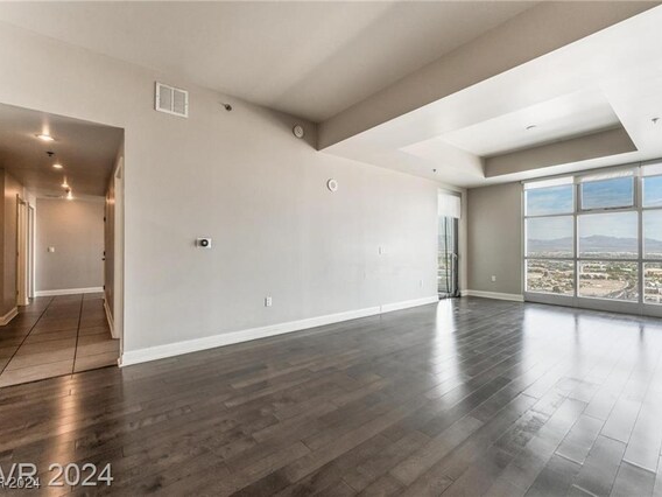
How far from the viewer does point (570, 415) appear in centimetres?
215

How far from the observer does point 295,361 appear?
11.0ft

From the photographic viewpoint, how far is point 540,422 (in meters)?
2.07

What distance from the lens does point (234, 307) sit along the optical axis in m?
4.02

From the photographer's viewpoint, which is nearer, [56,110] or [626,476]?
[626,476]

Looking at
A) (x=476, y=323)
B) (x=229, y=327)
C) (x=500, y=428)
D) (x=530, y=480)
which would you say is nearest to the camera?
(x=530, y=480)

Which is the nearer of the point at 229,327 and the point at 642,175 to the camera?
the point at 229,327

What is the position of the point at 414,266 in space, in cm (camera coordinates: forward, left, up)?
(648, -183, -40)

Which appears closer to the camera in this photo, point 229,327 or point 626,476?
point 626,476

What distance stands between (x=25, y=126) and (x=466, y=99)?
456 cm

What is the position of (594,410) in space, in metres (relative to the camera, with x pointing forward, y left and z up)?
(2.22, -2.04, -1.24)

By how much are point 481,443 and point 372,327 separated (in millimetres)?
2854

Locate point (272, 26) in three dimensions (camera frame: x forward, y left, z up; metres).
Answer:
(2.68, 0.50, 1.94)

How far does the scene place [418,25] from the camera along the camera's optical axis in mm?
2588

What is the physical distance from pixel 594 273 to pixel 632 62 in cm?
489

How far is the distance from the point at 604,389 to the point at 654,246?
14.6 feet

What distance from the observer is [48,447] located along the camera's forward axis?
77.7 inches

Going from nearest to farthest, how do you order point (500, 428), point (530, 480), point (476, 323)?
1. point (530, 480)
2. point (500, 428)
3. point (476, 323)

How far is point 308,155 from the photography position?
187 inches

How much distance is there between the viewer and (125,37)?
9.49ft

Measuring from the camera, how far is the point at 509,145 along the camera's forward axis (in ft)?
18.7

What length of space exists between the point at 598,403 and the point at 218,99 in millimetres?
4953

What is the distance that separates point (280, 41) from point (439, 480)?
11.8 ft
